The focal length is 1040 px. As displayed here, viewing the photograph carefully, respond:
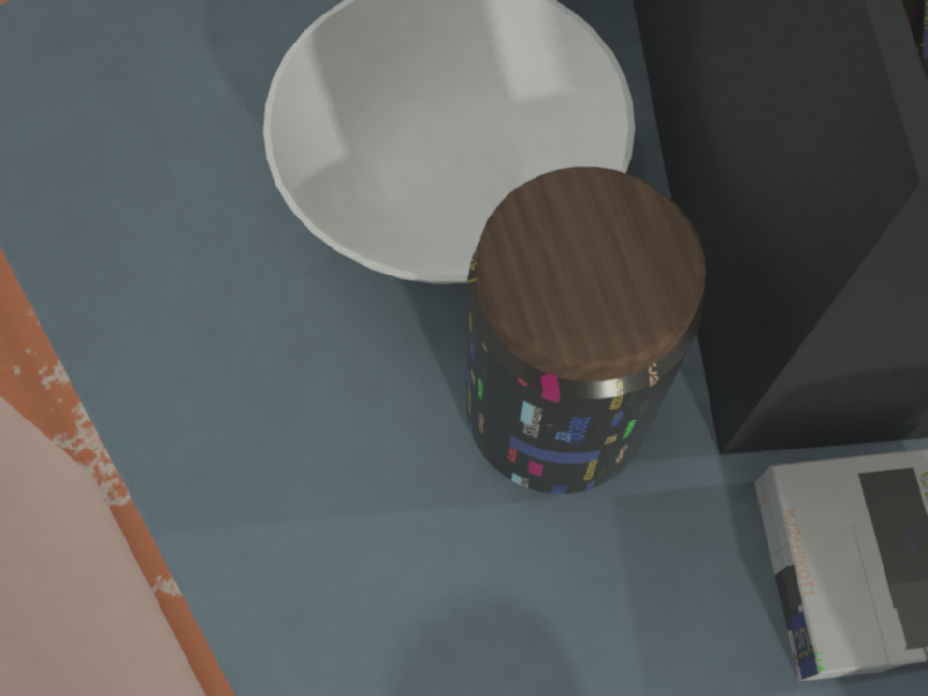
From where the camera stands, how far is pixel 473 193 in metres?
0.506

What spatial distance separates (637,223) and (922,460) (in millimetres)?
179

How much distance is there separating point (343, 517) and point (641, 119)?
25.0 cm

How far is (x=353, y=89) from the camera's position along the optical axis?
0.515 metres

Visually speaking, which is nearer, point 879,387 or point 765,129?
point 765,129

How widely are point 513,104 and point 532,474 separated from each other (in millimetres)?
199

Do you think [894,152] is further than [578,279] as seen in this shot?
No

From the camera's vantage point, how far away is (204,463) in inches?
17.97

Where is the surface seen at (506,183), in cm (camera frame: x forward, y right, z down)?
(50.9, 2.1, -8.0)

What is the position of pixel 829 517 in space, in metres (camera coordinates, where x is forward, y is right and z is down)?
(0.418, 0.147, 0.068)

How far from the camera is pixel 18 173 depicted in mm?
516

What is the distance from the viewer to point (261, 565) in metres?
0.438

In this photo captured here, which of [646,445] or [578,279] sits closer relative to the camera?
[578,279]

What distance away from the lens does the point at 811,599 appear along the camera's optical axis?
405mm

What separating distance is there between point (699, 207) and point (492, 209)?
10.0 centimetres

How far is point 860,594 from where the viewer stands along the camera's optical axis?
405 mm

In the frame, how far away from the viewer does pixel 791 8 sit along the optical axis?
332 mm
